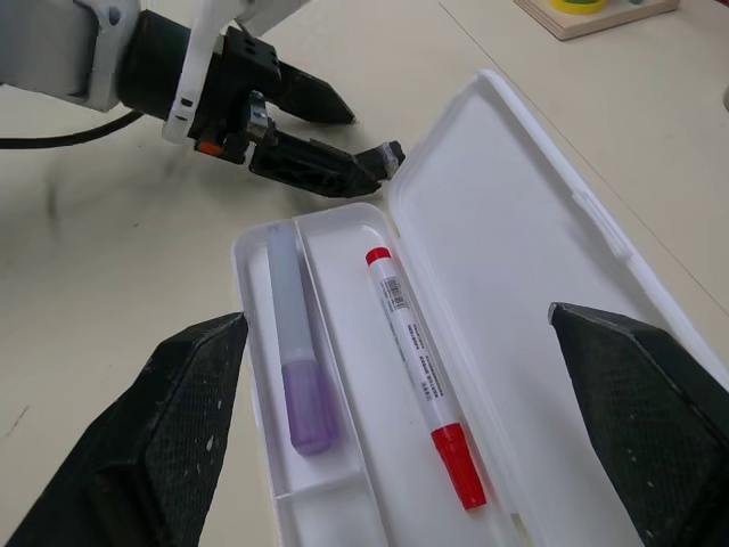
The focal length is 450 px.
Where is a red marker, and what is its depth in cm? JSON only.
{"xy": [447, 432], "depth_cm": 19.3}
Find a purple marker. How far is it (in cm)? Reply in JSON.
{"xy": [310, 405], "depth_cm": 18.8}
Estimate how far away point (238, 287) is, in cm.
24.1
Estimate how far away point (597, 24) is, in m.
0.40
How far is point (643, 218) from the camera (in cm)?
28.4
